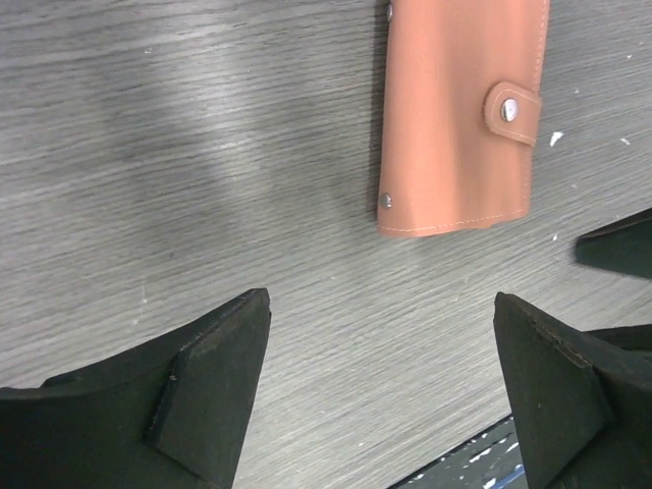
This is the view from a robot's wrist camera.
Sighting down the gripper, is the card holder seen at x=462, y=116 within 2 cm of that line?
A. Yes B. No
B.
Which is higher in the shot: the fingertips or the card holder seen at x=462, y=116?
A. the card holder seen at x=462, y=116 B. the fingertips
A.
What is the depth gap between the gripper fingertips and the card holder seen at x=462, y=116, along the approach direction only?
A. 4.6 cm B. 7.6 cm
B.
